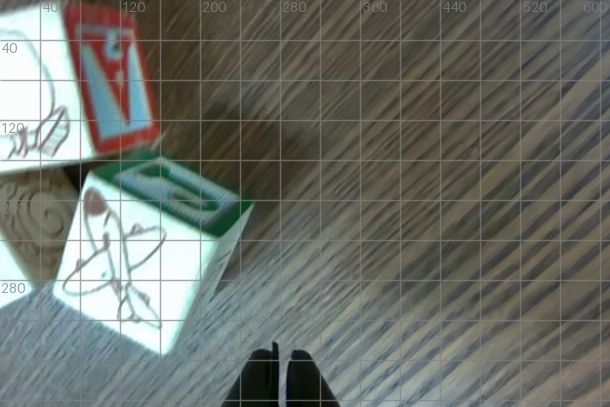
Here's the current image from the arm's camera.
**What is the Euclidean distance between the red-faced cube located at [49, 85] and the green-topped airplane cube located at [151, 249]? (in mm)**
Approximately 37 mm

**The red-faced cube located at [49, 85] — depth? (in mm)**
Approximately 91 mm

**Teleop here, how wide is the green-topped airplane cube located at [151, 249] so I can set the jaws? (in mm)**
Approximately 30 mm

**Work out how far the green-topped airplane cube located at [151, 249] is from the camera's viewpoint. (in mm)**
Approximately 97 mm

